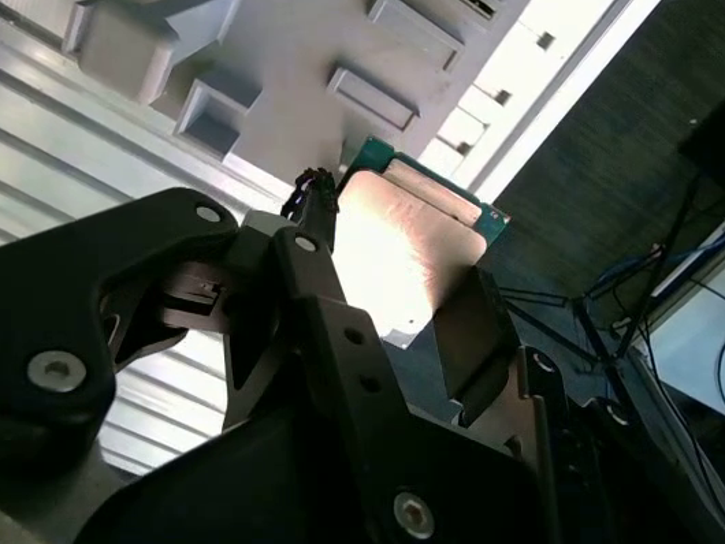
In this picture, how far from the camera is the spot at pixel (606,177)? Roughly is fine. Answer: 125 centimetres
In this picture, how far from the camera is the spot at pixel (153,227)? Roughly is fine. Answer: 10 centimetres
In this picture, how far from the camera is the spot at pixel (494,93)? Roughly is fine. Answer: 34 centimetres
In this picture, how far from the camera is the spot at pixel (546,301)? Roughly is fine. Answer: 130 centimetres
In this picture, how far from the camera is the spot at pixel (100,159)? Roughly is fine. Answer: 37 centimetres
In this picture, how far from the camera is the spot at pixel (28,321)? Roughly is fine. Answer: 7 centimetres
